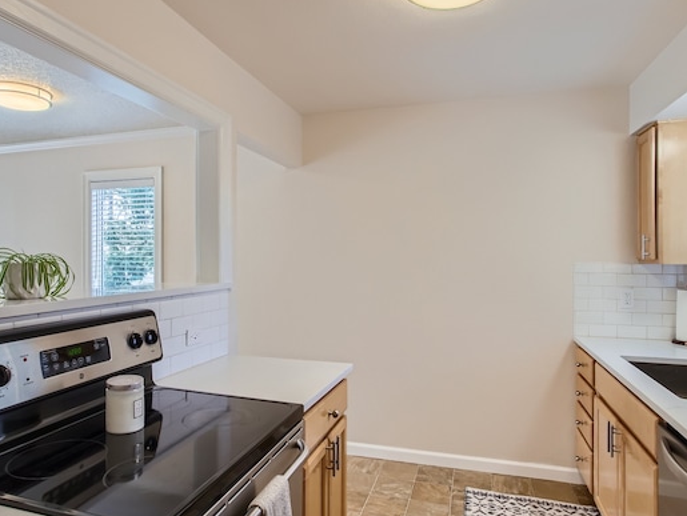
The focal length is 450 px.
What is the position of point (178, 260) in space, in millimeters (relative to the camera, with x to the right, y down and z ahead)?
(-1358, 20, 3675)

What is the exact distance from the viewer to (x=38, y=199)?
4030mm

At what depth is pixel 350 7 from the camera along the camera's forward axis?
6.13 ft

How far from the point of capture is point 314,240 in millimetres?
3260

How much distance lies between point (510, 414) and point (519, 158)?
5.32 ft

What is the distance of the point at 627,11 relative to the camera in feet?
6.28

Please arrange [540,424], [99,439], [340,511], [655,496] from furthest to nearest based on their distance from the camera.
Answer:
1. [540,424]
2. [340,511]
3. [655,496]
4. [99,439]

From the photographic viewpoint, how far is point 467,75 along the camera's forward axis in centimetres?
258

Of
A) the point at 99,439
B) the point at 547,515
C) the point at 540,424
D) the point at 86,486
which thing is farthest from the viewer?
the point at 540,424

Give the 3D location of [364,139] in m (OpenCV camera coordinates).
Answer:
(0.15, -0.83, 3.17)

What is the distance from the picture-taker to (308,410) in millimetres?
1532

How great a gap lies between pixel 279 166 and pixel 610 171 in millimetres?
2141

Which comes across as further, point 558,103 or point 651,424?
point 558,103

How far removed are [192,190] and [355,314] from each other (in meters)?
1.67

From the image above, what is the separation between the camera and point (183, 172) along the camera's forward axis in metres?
3.66

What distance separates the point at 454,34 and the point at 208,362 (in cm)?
189

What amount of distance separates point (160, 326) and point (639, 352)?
2293 mm

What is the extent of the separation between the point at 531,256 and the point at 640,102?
1026 millimetres

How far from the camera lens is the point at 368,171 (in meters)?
3.15

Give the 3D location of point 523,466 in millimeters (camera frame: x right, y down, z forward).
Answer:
(1122, 1300, 2916)

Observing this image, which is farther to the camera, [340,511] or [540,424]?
[540,424]

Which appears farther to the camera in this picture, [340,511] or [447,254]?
[447,254]

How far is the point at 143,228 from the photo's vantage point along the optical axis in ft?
12.4
